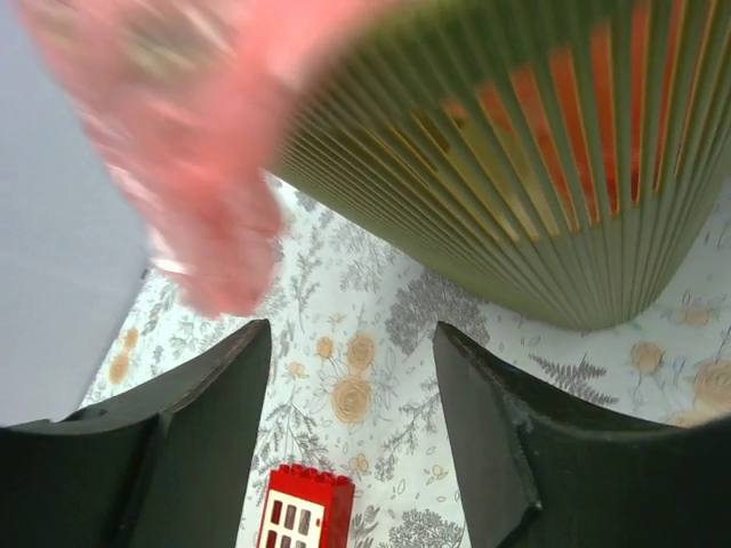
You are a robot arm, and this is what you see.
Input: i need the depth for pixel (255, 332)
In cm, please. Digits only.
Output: 12.9
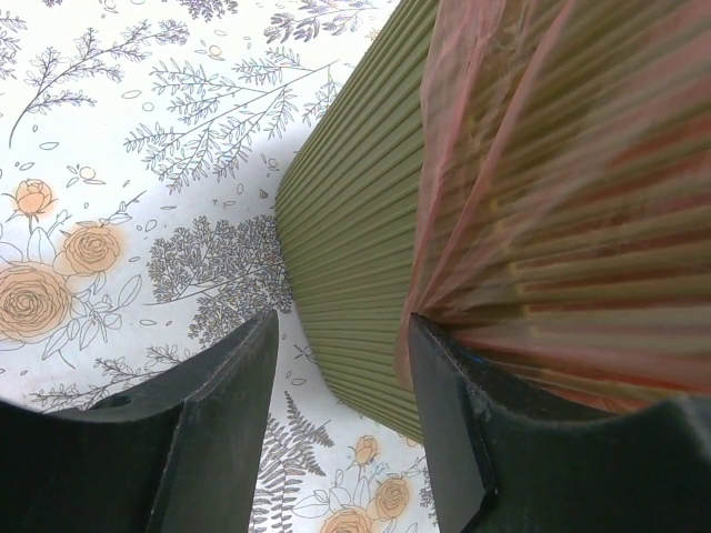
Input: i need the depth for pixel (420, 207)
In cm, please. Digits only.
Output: 14.7
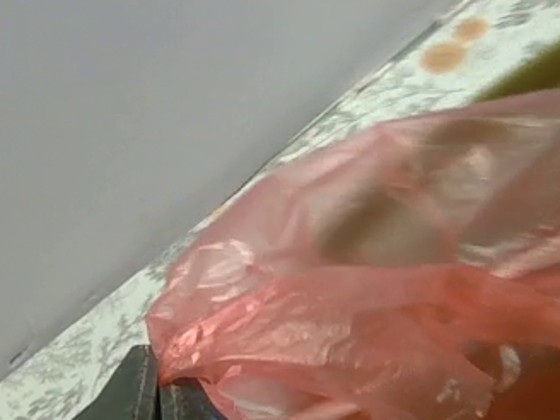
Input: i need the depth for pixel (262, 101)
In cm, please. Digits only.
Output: 63.8
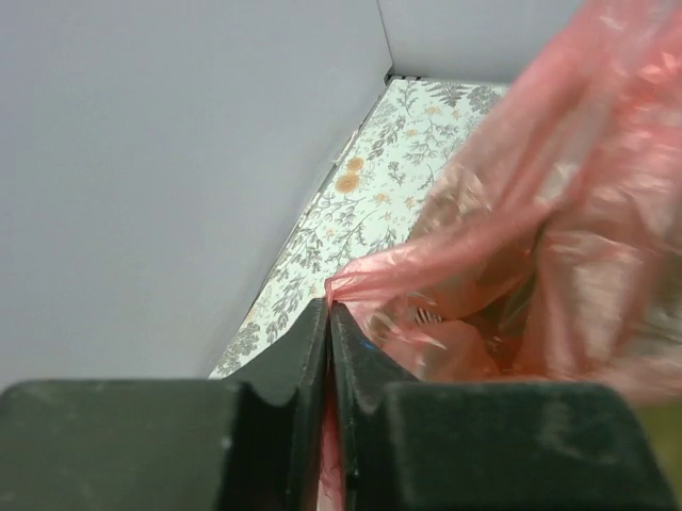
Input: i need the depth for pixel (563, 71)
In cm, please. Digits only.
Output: 19.2
